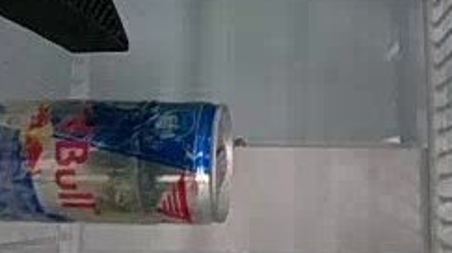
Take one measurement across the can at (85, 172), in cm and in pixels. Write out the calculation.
True size ≈ 4.7 cm
Endpoints: (85, 220), (87, 101)
Apparent size = √((87 - 85)² + (220 - 101)²) = 119 px
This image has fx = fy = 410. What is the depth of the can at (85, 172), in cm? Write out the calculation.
Depth = focal length × true size / apparent size = 410 × 4.7 / 119 = 16.2 cm
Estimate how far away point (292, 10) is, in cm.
33.4
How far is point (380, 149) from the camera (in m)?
0.314
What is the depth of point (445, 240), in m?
0.291
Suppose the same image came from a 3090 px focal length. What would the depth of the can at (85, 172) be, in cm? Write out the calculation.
Depth = focal length × true size / apparent size = 3090 × 4.7 / 119 = 122.0 cm
